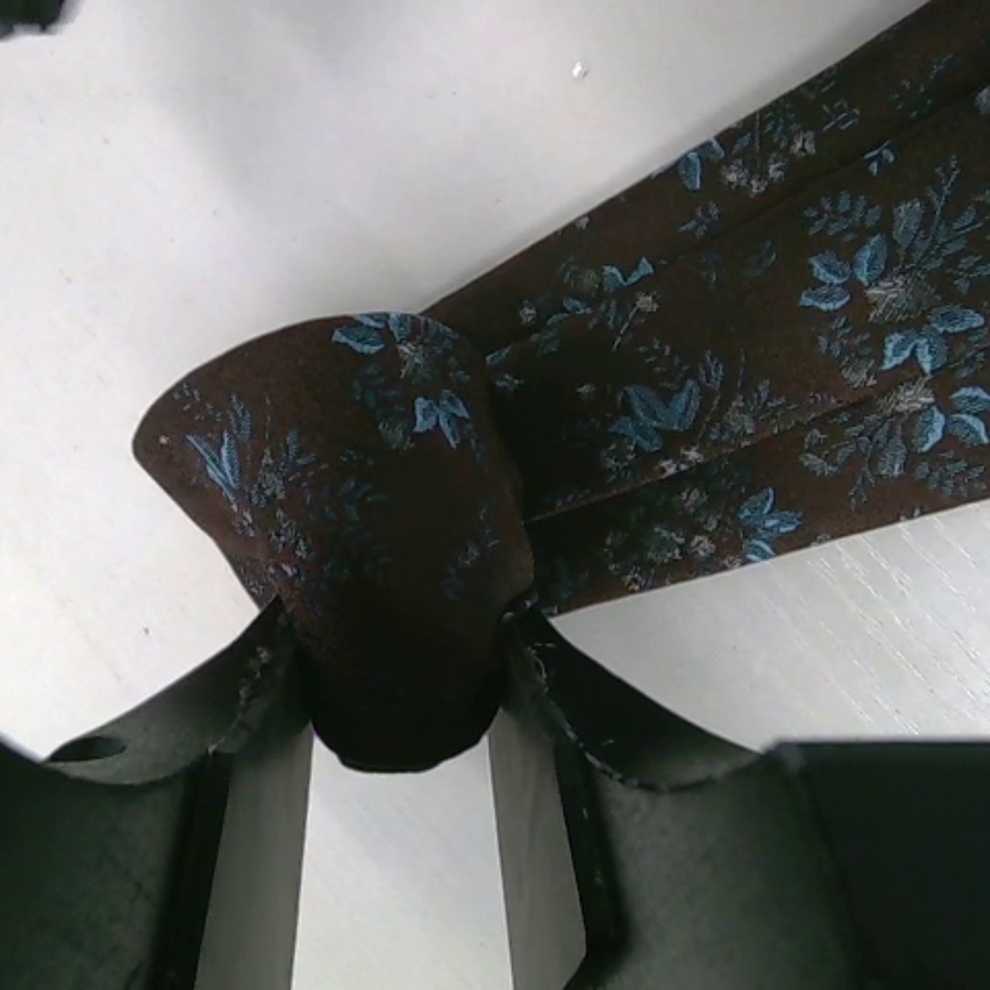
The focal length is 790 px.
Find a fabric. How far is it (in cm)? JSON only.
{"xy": [793, 345], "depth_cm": 12.2}
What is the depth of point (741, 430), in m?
0.13
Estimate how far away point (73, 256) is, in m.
0.20
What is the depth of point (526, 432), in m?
0.14
